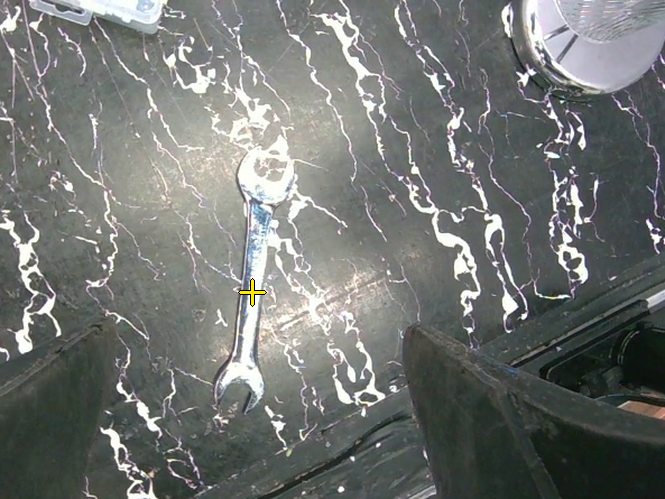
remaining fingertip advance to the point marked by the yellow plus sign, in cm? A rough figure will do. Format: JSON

{"result_cm": 17}

